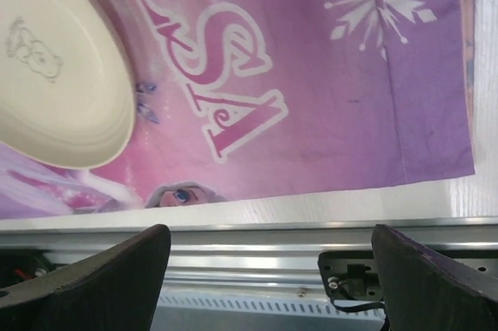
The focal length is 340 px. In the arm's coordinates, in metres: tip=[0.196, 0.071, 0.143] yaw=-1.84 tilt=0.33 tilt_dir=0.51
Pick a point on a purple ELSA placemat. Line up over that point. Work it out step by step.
Purple ELSA placemat: pixel (289, 82)
Going straight down, the gripper lands at: (313, 107)
Offset right in the picture ≈ -0.018 m
Offset up in the picture ≈ 0.017 m
Picture right, in the arm's axes = (cos(yaw), sin(yaw)) = (cos(-1.84), sin(-1.84)) = (-0.266, -0.964)
Picture up, in the arm's axes = (-sin(yaw), cos(yaw)) = (0.964, -0.266)
Move = offset right * picture right + offset up * picture up = -0.018 * (-0.266, -0.964) + 0.017 * (0.964, -0.266) = (0.021, 0.013) m
Target = tip + move = (0.196, 0.071) + (0.021, 0.013) = (0.217, 0.084) m
Length of the move = sqrt(0.021^2 + 0.013^2) = 0.025 m
Already lined up (within 0.02 m)? 0.025 >= 0.02, so no
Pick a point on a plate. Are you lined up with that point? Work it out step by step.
Plate: pixel (68, 92)
Going straight down, the gripper lands at: (313, 107)
Offset right in the picture ≈ -0.210 m
Offset up in the picture ≈ -0.009 m (measured parallel to the ground, though from here the point appears above the landing spot)
Picture right, in the arm's axes = (cos(yaw), sin(yaw)) = (cos(-1.84), sin(-1.84)) = (-0.266, -0.964)
Picture up, in the arm's axes = (-sin(yaw), cos(yaw)) = (0.964, -0.266)
Move = offset right * picture right + offset up * picture up = -0.210 * (-0.266, -0.964) + (-0.009) * (0.964, -0.266) = (0.047, 0.205) m
Target = tip + move = (0.196, 0.071) + (0.047, 0.205) = (0.243, 0.276) m
Length of the move = sqrt(0.047^2 + 0.205^2) = 0.210 m
Lined up (within 0.02 m)? 0.210 >= 0.02, so no
